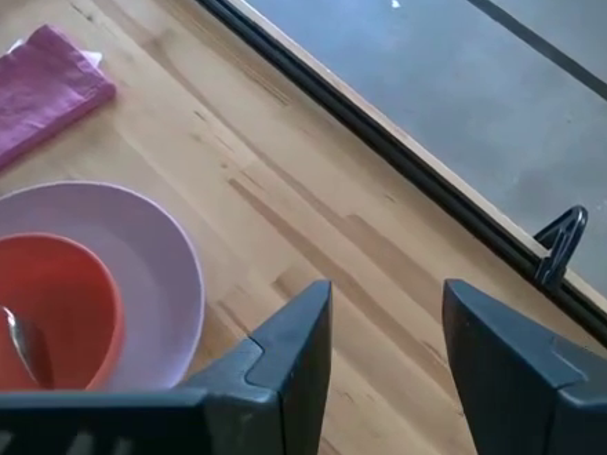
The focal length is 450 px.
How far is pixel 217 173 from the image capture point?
1.602 ft

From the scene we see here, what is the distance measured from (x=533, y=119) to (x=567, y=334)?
1363 millimetres

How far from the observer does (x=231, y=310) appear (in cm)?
43.3

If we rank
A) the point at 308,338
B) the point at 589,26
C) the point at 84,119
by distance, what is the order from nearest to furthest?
the point at 308,338 < the point at 84,119 < the point at 589,26

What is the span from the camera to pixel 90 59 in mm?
527

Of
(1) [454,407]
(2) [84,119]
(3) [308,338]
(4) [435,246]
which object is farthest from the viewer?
(2) [84,119]

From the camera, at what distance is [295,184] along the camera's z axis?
0.48m

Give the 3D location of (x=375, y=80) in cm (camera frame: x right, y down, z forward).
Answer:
(26.7, -53.6, 160.4)

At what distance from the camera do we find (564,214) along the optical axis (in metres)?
0.44

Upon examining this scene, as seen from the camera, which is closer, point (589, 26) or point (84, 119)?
point (84, 119)

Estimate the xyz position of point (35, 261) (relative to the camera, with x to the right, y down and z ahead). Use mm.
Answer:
(-219, 28, 390)

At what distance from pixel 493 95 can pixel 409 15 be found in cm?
48.2

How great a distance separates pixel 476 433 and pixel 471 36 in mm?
1913

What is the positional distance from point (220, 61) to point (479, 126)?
1.24m

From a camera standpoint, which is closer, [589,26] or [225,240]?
[225,240]

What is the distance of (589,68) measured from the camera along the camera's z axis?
164.8cm

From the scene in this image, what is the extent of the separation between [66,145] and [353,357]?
1.228 feet

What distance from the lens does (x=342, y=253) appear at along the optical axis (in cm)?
45.3

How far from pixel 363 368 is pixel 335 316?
5.5 centimetres

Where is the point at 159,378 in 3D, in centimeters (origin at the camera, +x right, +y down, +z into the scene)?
(-12.1, 12.9, 39.6)

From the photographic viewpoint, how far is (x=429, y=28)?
1715 mm

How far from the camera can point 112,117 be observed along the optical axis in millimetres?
515

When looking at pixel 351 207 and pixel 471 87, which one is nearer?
pixel 351 207
